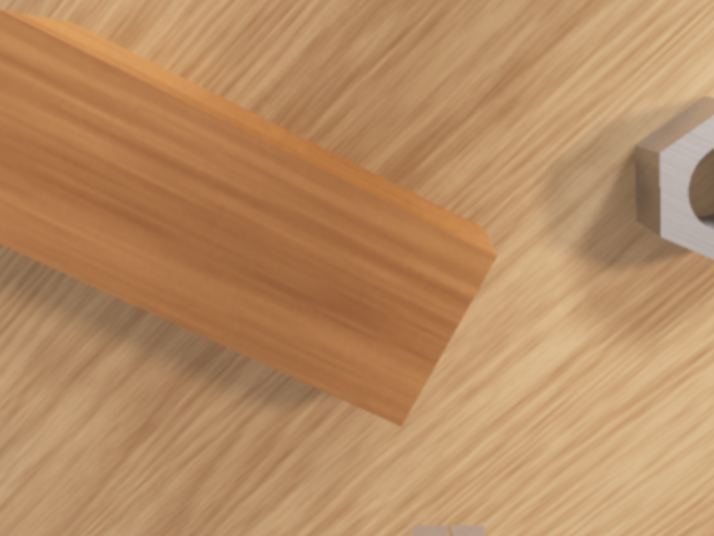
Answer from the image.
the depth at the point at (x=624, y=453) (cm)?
21.0 cm
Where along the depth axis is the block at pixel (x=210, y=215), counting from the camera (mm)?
167 mm
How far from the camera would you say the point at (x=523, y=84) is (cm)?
18.1 cm
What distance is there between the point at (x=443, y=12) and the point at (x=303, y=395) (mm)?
123 mm
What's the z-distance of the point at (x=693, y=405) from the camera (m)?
0.203 m
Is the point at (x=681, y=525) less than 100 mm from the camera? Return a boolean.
false
